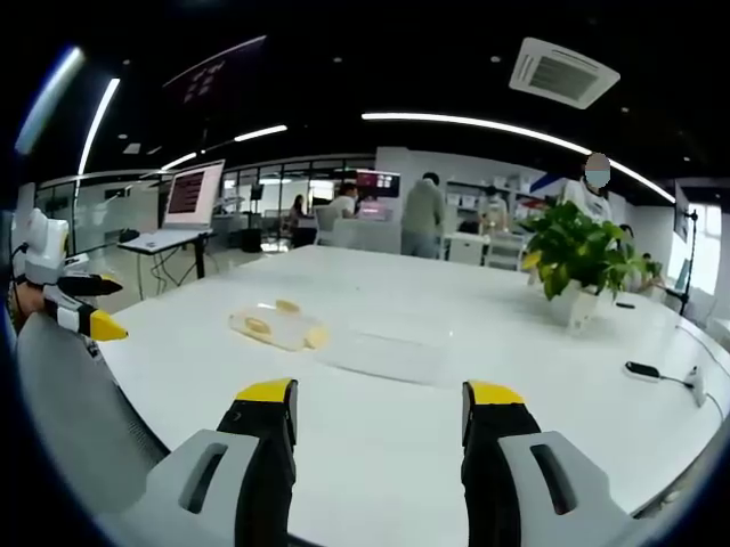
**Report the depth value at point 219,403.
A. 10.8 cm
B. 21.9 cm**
B

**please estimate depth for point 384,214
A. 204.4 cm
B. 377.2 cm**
B

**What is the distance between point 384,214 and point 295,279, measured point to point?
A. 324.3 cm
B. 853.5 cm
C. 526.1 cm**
A

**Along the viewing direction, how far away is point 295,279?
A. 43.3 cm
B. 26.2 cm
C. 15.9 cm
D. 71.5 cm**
D

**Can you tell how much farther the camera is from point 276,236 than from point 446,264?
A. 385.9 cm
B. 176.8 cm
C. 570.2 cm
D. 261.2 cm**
A

